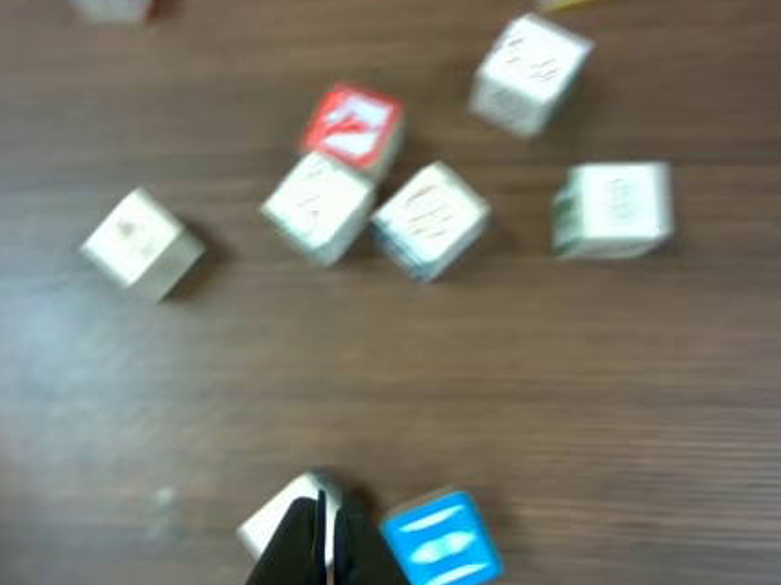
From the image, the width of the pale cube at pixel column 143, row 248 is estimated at 0.039 meters.
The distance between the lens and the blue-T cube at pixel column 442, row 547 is 0.202 meters.
